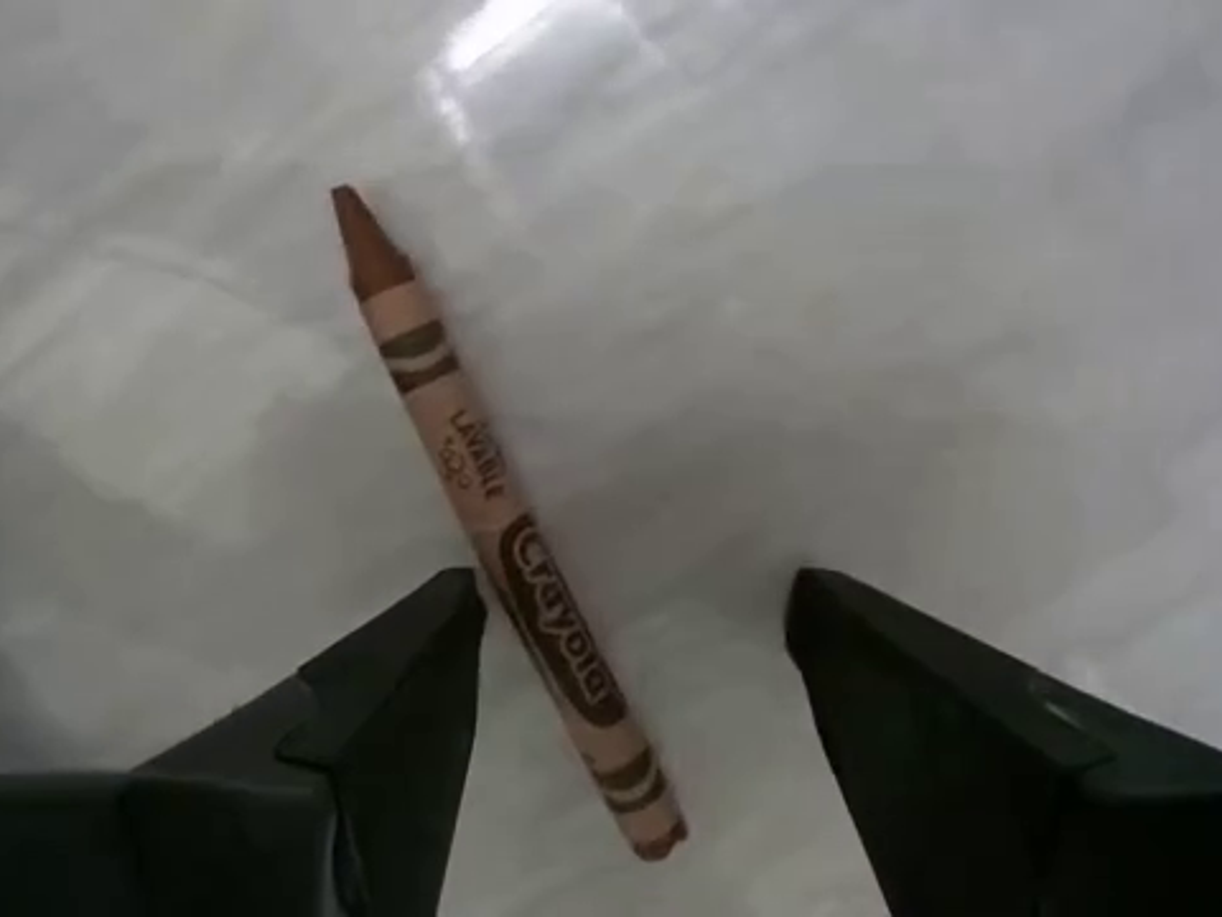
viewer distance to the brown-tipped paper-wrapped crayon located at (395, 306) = 9.5 centimeters
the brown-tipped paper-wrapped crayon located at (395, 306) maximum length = 9.4 centimeters
